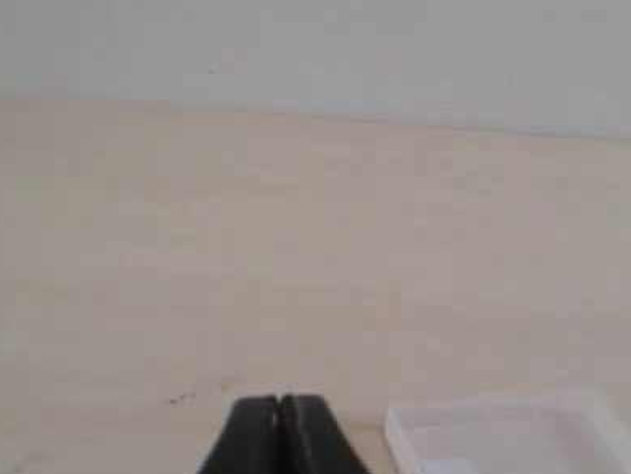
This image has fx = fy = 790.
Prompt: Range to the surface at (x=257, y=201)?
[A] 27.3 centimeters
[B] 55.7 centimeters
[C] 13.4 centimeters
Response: [B] 55.7 centimeters

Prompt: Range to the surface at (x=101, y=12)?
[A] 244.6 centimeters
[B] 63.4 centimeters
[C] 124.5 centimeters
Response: [B] 63.4 centimeters

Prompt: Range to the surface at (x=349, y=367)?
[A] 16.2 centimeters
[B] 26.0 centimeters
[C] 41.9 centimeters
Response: [C] 41.9 centimeters

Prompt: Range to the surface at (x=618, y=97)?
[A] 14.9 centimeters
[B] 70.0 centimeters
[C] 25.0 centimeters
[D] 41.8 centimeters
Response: [B] 70.0 centimeters

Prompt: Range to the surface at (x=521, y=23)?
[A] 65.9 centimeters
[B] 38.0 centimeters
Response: [A] 65.9 centimeters

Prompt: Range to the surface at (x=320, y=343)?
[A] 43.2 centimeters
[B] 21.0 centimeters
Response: [A] 43.2 centimeters

